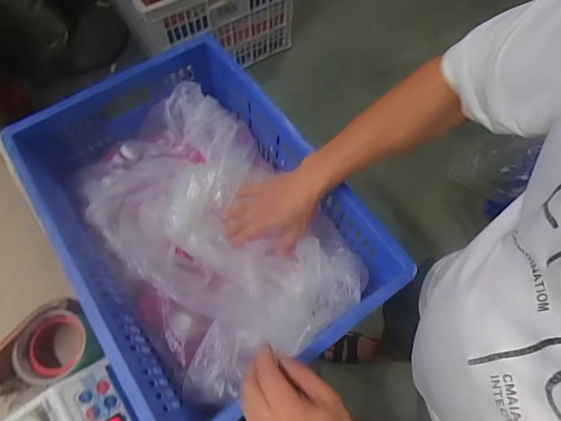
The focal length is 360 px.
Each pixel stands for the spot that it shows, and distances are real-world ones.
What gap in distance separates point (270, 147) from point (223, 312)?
0.927ft

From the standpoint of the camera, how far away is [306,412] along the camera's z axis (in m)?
0.28

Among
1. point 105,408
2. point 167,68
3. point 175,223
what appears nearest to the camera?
point 105,408

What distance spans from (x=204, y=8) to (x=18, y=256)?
3.579ft

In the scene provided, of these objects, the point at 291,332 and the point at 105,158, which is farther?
the point at 105,158

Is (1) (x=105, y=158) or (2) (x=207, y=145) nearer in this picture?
(2) (x=207, y=145)

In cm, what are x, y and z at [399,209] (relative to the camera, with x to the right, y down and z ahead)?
(46.7, -0.4, 141.7)

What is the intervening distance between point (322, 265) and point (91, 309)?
288 millimetres

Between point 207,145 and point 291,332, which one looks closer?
point 291,332

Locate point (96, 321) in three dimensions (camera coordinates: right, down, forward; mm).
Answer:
(-215, 130, 423)

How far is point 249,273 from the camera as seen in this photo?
22.09 inches

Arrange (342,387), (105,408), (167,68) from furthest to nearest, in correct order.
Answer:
(342,387) → (167,68) → (105,408)

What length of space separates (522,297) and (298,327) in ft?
0.90

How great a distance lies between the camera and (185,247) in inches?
21.16

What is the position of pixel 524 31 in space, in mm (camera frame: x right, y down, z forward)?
(189, -139, 280)

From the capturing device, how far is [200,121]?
56.0cm

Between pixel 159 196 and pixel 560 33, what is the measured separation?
1.726ft

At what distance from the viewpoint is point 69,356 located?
494 millimetres

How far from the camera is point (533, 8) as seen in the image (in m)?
0.28

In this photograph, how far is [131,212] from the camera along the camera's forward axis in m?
0.57

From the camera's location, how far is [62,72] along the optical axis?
163.5 centimetres

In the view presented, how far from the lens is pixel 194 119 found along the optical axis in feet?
1.84

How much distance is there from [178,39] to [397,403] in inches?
57.25
